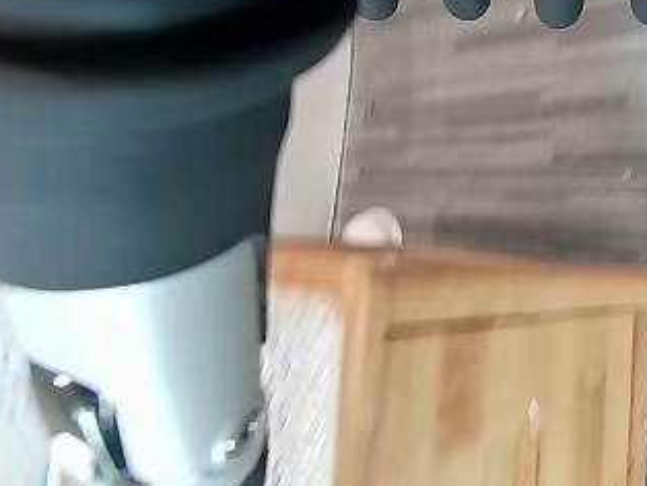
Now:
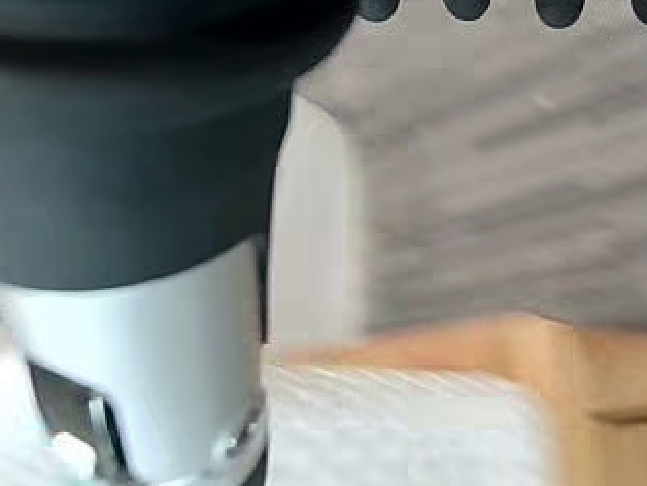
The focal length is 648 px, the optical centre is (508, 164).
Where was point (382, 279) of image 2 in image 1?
[363, 148]
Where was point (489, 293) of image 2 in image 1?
[448, 176]
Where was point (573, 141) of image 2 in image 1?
[537, 53]
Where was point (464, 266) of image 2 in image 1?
[431, 149]
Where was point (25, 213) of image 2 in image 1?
on the gripper
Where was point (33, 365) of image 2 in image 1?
on the gripper
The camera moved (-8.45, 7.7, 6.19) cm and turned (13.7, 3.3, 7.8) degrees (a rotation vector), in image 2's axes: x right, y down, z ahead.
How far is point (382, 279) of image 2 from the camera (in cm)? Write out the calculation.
Same point in image 1: (363, 148)
Lens distortion: small
Corrected for the turn = (363, 148) rotated by (-13.7, -3.3, -7.8) degrees = (329, 329)
Disparity in x = 329 - 382 = -53 px
Pixels from centre = 329 - 508 = -179 px
Depth = (focal length × move right - pixels from centre × move ahead) / disparity = (648 × (-8.45) - (-179) × 6.19) / (-53) = (-5475.6 - (-1108.01)) / (-53) = -4367.59 / (-53) = 82.4 cm
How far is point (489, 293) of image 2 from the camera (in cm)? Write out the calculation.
Same point in image 1: (448, 176)
Lens distortion: small
Corrected for the turn = (448, 176) rotated by (-13.7, -3.3, -7.8) degrees = (420, 346)
Disparity in x = 420 - 489 = -69 px
Pixels from centre = 420 - 508 = -88 px
Depth = (focal length × move right - pixels from centre × move ahead) / disparity = (648 × (-8.45) - (-88) × 6.19) / (-69) = (-5475.6 - (-544.72)) / (-69) = -4930.88 / (-69) = 71.5 cm
